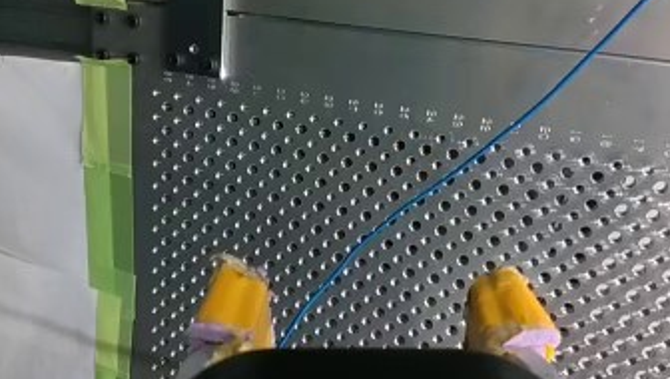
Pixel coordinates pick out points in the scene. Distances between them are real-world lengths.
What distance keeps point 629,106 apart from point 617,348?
176mm

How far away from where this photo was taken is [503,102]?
0.414 meters

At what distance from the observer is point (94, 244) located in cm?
57.0

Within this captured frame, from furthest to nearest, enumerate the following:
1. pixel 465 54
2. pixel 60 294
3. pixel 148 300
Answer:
pixel 60 294 → pixel 148 300 → pixel 465 54

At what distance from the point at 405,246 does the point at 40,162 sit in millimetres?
349

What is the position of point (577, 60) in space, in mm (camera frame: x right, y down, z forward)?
(160, -85, 391)

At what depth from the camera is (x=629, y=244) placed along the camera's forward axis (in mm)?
408

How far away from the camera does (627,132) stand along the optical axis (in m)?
0.392

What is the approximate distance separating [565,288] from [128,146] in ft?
1.234

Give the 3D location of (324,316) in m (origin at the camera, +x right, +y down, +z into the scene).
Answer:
(-0.009, 0.107, 0.506)

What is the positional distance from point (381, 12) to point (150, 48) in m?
0.196

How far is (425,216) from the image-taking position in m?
0.454

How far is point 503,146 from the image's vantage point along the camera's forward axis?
421mm

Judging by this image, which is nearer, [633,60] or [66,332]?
[633,60]

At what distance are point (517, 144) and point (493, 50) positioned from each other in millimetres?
67

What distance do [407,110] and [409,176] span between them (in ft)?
0.162

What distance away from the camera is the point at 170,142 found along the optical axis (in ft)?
1.686

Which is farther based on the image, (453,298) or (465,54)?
(453,298)

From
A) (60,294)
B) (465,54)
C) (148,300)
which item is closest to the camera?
(465,54)

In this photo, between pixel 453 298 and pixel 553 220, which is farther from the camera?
pixel 453 298

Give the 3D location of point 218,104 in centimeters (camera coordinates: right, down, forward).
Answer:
(-9.4, -6.8, 49.0)

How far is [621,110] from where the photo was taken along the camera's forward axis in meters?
0.389

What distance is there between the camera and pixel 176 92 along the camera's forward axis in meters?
0.500
